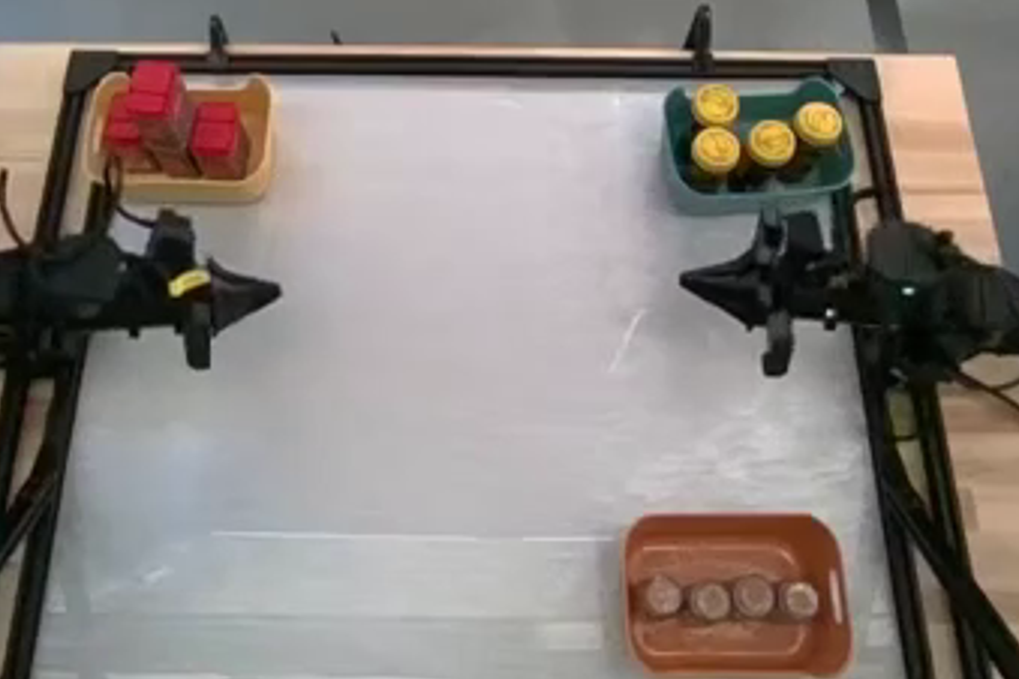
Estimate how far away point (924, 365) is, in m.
0.912
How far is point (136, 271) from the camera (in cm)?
90.7
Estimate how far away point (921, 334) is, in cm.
90.6
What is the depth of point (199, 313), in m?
0.846
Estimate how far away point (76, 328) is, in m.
0.884
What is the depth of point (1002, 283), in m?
0.853
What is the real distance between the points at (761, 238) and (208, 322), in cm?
53.7
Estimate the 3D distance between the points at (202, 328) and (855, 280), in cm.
58.8
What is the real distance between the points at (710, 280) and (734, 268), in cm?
2.8
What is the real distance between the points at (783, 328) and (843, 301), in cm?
8.6
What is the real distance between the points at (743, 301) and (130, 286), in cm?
57.2
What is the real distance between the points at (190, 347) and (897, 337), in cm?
66.4
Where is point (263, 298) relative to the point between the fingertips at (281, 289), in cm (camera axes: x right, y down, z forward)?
-1.6, 0.8, -1.2
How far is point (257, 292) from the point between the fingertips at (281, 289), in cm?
2.8
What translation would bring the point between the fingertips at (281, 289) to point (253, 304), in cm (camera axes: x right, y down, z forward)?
-2.4, 1.4, -1.5
